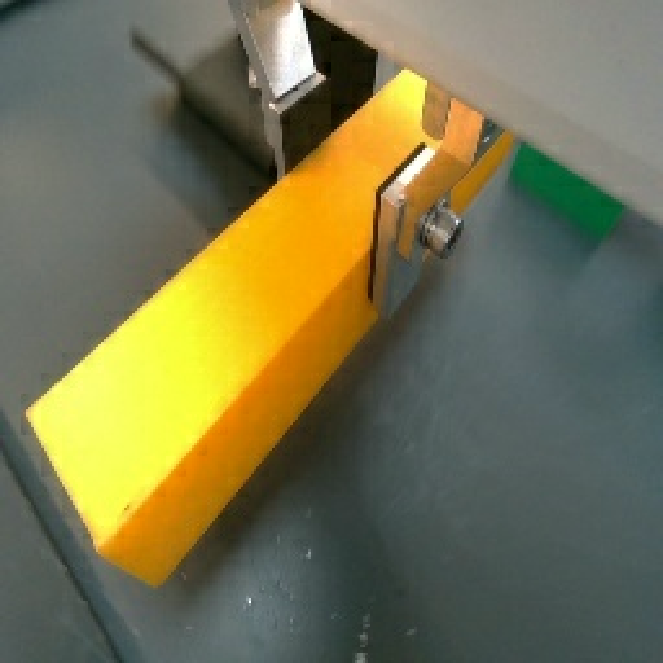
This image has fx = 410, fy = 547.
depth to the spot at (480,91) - 66mm
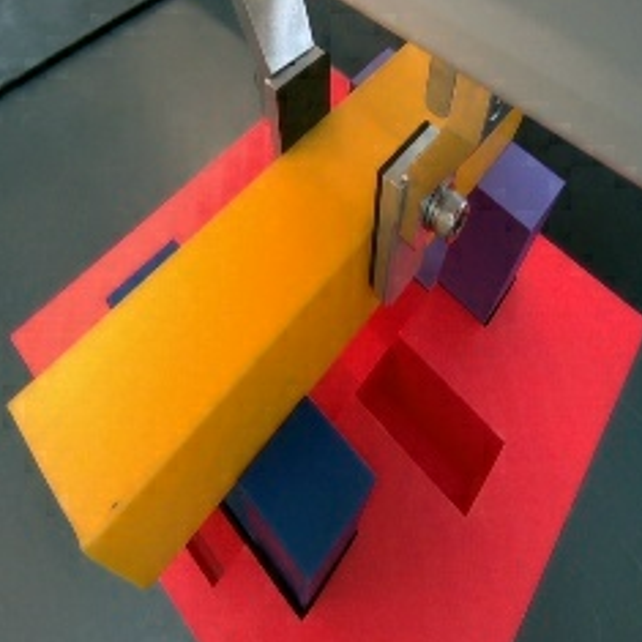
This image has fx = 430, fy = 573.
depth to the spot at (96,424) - 95mm
